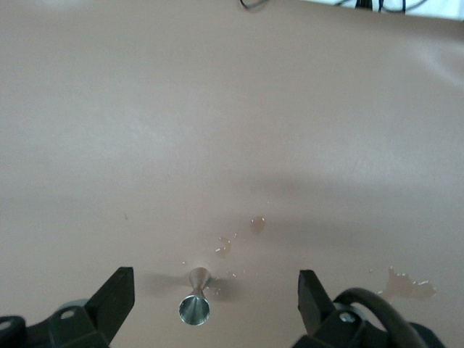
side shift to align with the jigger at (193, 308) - 5.3cm left.
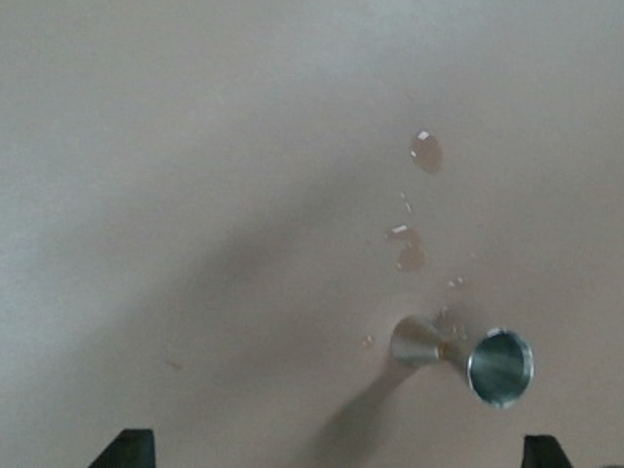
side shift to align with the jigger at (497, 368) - 8.5cm right.
